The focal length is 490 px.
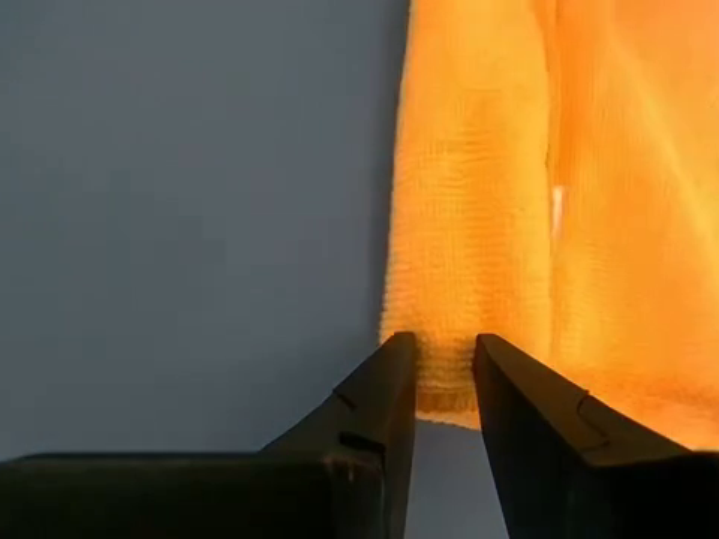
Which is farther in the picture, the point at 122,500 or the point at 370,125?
the point at 370,125

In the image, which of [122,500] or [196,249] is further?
[196,249]

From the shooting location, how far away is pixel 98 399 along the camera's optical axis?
11.3cm

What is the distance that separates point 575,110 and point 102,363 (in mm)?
145

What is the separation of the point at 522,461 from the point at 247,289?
0.08 m

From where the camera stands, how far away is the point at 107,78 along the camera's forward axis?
0.13 metres

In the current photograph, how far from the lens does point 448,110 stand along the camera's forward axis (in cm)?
13.2

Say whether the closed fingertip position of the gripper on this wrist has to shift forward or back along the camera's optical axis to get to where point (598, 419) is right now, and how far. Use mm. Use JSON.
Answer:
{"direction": "back", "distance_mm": 43}

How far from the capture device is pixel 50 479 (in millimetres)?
36

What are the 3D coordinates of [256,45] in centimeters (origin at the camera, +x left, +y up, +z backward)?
(2.8, 6.1, -13.6)

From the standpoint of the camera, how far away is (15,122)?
0.391 feet

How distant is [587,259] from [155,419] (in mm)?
121

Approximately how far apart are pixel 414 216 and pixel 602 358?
6.6 centimetres

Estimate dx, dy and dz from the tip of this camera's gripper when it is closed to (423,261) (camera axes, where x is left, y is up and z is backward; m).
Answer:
(0.003, 0.021, -0.016)

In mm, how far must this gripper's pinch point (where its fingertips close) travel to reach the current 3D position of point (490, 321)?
19

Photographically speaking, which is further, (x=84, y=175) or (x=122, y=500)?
(x=84, y=175)

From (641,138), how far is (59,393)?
170 millimetres

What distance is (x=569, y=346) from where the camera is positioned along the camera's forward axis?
0.13 meters

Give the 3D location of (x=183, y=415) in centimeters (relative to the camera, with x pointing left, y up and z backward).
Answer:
(4.1, -3.4, -11.7)

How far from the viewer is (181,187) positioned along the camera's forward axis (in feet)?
0.41

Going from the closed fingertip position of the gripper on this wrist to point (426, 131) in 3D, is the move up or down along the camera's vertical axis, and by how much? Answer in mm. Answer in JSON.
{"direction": "up", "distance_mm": 56}

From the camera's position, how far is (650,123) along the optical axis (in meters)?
0.15

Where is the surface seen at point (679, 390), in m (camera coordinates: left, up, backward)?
(-0.092, -0.035, -0.132)

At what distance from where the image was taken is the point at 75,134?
0.400ft

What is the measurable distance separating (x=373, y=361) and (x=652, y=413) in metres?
0.09
